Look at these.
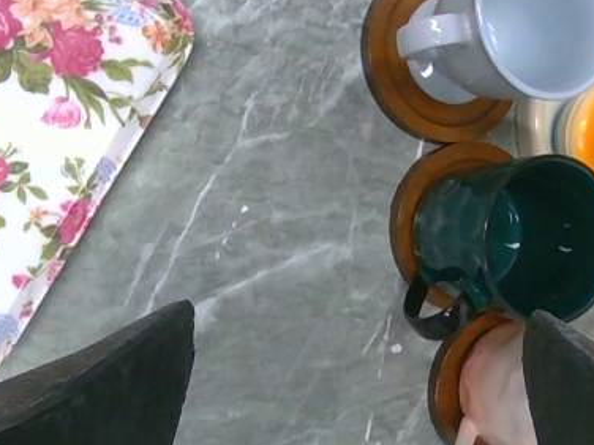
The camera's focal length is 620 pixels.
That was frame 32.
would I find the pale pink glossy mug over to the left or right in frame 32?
right
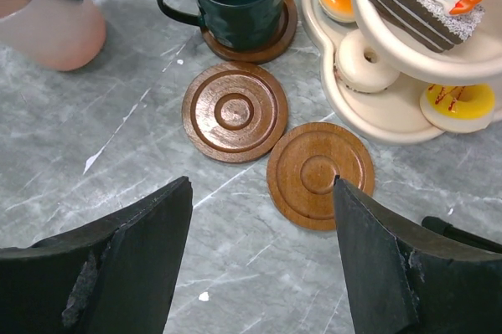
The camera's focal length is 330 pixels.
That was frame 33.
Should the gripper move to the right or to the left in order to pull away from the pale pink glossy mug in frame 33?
right
